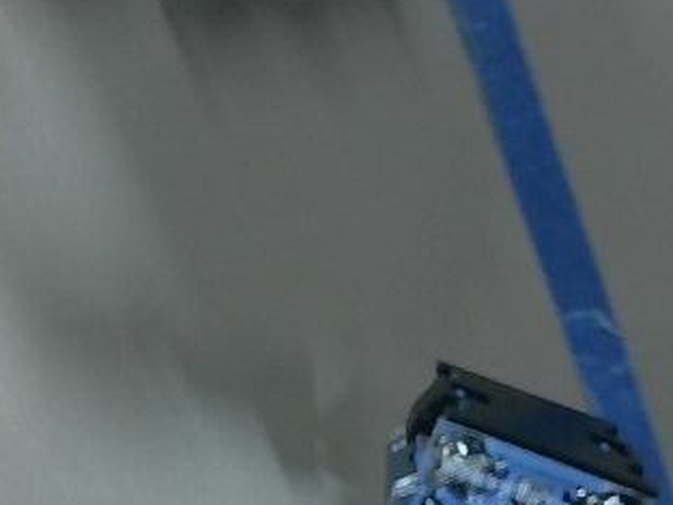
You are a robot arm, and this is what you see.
- Measure how far the surface at (562, 271) and the surface at (332, 435) are from each other.
- around 5.3 cm
- Let me know the depth of the surface at (497, 246).
- around 18.2 cm
- Depth reading at the surface at (332, 435)?
- around 19.1 cm
- Kindly provide the distance between the surface at (263, 460) and the surface at (493, 342).
- around 4.9 cm
- How much distance separates the camera from the surface at (560, 84)?
- around 17.6 cm
- How far off is the surface at (497, 246) from the surface at (560, 84)?
- around 3.1 cm
- Camera-to-surface at (263, 460) range?
- around 19.3 cm
